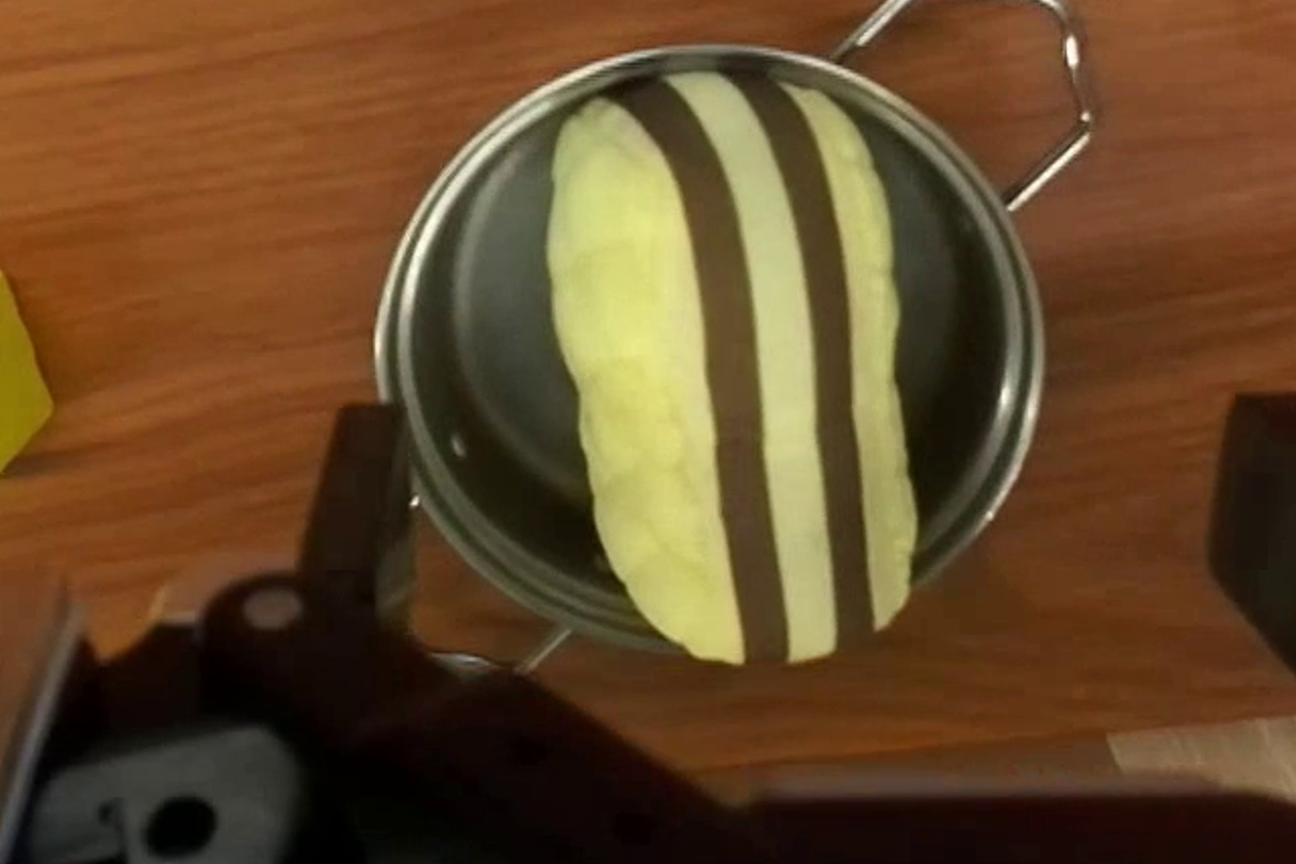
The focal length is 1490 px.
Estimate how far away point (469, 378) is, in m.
0.258
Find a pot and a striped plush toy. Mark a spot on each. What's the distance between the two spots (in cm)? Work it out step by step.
Pot: at (467, 357), depth ≈ 25.7 cm
Striped plush toy: at (721, 256), depth ≈ 19.3 cm
Gap in the image plane ≈ 4.0 cm
Depth gap = 25.7 − 19.3 = 6.4 cm
Straight-line distance = √(gap in the image plane² + depth gap²) = √(4.0² + 6.4²) = 7.5 cm
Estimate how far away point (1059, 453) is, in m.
0.266
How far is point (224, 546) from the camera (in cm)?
28.8
